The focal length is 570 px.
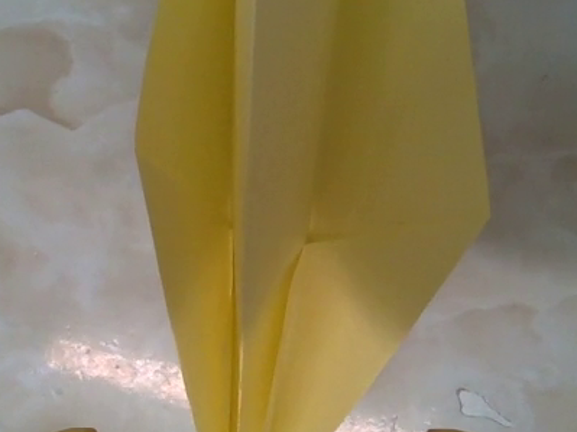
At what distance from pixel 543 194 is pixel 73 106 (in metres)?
0.128

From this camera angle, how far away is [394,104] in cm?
11.7

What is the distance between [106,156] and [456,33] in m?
0.098

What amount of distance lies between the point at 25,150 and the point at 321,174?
9.4 centimetres

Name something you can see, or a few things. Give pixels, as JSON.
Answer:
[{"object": "plane", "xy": [302, 179]}]

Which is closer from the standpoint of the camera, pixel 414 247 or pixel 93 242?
pixel 414 247

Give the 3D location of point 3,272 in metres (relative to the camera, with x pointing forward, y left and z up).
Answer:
(0.170, 0.088, -0.017)

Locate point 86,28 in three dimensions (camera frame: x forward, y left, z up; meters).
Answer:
(0.156, 0.056, 0.052)

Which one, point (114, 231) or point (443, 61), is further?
point (114, 231)

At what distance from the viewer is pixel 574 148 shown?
0.144m

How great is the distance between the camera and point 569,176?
5.69 inches

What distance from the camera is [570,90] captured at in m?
0.142

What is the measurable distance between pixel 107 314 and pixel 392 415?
3.46 inches

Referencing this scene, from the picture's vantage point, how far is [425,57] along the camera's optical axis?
0.117 meters

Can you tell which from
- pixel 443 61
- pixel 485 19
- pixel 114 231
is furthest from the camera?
pixel 114 231

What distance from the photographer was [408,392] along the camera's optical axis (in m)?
0.157

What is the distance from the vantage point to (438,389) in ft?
0.512

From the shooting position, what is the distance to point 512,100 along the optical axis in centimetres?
14.4
